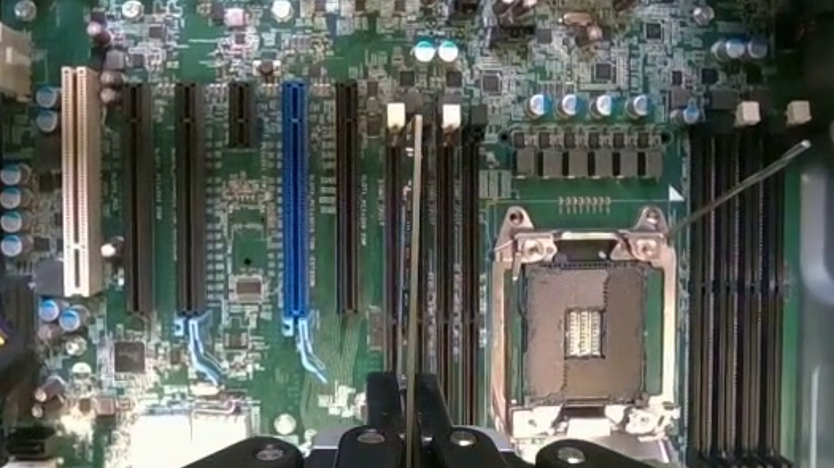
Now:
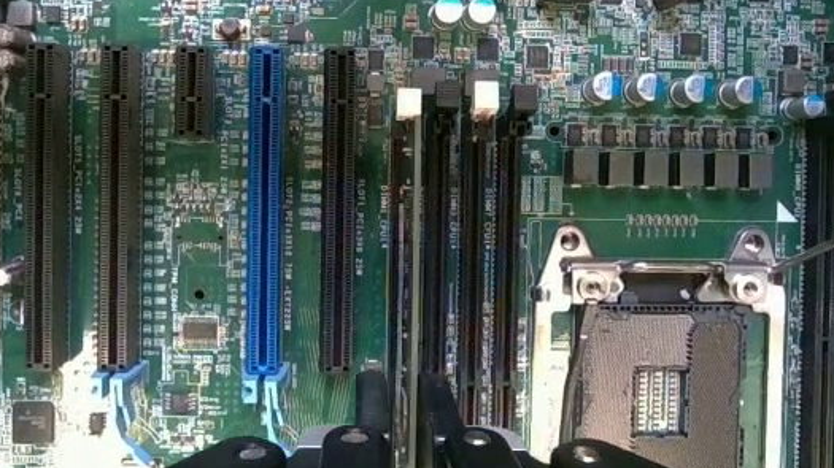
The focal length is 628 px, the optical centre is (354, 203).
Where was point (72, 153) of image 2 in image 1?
[153, 160]
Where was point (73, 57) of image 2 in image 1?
[153, 91]
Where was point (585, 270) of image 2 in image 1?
[527, 238]
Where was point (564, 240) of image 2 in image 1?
[513, 216]
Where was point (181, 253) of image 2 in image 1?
[234, 231]
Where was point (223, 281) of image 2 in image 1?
[264, 251]
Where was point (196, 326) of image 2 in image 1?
[245, 284]
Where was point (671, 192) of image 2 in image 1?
[590, 181]
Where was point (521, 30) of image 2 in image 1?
[478, 64]
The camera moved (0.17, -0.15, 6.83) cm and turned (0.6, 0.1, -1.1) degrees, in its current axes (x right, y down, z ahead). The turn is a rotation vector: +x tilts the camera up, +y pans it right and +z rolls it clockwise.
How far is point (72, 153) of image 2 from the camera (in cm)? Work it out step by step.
Match in image 1: (153, 160)
Lens distortion: small
Corrected for the turn = (153, 160) rotated by (-0.6, -0.1, 1.1) degrees = (153, 163)
Parallax in x = 153 − 72 = 81 px
Pixels from centre = 153 − 354 = -201 px
Depth = (focal length × move right − pixels from centre × move ahead) / parallax = (628 × 0.17 − (-201) × 6.83) / 81 = (106.76 − (-1372.83)) / 81 = 1479.59 / 81 = 18.3 cm
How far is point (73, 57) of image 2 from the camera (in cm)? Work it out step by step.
Match in image 1: (153, 91)
Lens distortion: small
Corrected for the turn = (153, 91) rotated by (-0.6, -0.1, 1.1) degrees = (154, 94)
Parallax in x = 154 − 73 = 81 px
Pixels from centre = 154 − 354 = -200 px
Depth = (focal length × move right − pixels from centre × move ahead) / parallax = (628 × 0.17 − (-200) × 6.83) / 81 = (106.76 − (-1366)) / 81 = 1472.76 / 81 = 18.2 cm
